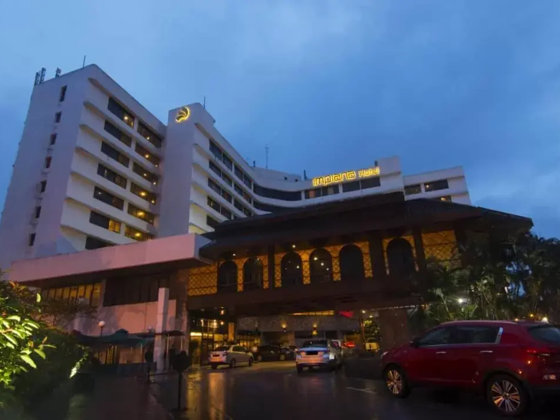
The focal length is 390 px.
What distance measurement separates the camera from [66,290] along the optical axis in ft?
117

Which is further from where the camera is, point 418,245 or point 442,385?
point 418,245

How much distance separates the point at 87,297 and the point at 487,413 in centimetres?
3385

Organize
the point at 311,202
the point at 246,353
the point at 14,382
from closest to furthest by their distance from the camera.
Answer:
the point at 14,382 < the point at 246,353 < the point at 311,202

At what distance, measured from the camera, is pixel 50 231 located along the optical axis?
39.6 metres

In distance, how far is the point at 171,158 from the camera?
5317cm

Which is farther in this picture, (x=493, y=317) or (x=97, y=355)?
(x=97, y=355)

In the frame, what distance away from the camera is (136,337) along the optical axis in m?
25.6

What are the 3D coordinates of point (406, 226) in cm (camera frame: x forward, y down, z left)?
(2392, 106, -787)

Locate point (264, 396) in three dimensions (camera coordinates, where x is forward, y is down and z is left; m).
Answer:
(10.90, 5.25, 0.44)

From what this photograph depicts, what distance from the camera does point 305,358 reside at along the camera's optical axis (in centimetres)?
1836

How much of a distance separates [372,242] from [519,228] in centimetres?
877

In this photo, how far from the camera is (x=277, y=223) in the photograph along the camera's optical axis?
28514 millimetres

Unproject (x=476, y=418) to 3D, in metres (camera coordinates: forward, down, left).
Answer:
(6.83, 3.74, -3.52)

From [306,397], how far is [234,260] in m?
20.2

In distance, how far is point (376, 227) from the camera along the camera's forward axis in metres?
24.3

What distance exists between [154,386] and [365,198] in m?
16.6

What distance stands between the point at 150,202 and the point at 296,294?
32.0 meters

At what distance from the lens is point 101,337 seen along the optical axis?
23779 millimetres

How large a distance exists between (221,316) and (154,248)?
9.35 m

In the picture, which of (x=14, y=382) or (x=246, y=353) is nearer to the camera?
(x=14, y=382)

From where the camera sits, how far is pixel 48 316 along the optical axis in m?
29.4

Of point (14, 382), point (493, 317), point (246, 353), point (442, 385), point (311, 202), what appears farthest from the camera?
point (311, 202)
